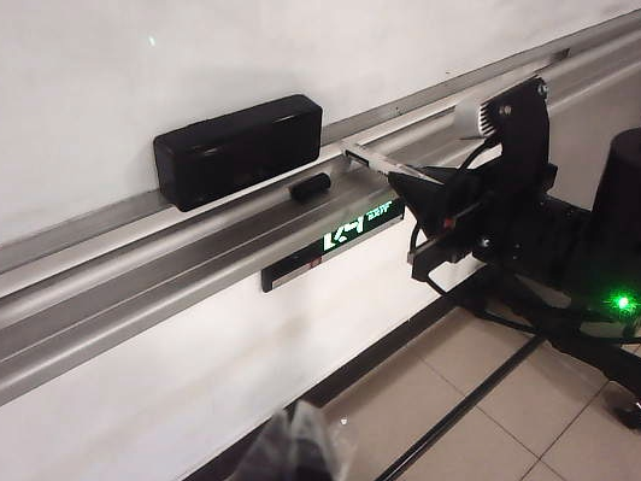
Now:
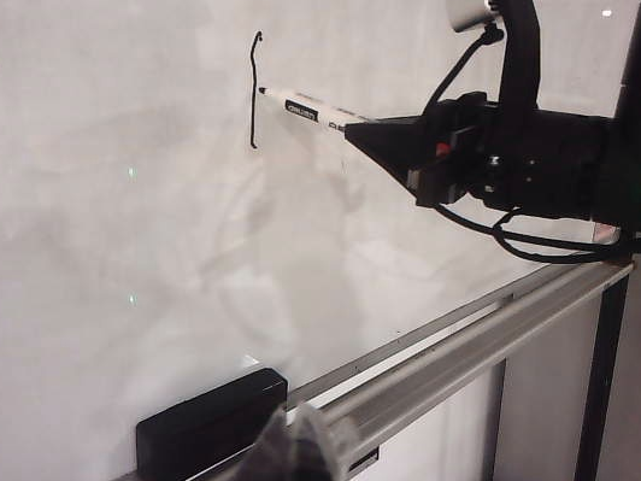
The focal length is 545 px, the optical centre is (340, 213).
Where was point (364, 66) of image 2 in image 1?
out of view
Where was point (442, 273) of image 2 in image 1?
[507, 6]
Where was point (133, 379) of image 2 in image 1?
[143, 85]
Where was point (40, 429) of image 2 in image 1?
[39, 131]
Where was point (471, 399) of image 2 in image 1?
hidden
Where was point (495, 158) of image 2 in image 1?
moved
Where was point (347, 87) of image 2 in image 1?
out of view
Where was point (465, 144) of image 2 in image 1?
moved
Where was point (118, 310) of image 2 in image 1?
out of view
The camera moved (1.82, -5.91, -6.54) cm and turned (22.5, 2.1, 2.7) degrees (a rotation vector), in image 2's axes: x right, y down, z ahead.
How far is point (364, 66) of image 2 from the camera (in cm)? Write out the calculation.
Match in image 1: out of view, so can't triangulate
Depth ≈ 48.7 cm
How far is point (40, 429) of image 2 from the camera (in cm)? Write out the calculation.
Match in image 1: (39, 131)
Lens distortion: small
With the camera's turn undone = (39, 131) rotated by (-22.5, -2.1, -2.7) degrees = (6, 365)
Parallax in y = 365 - 429 = -64 px
Pixels from centre = 365 - 213 = 152 px
Depth = (focal length × move down - pixels from centre × move ahead) / parallax = (545 × (-5.91) - 152 × (-6.54)) / (-64) = (-3220.95 - (-994.08)) / (-64) = -2226.87 / (-64) = 34.8 cm
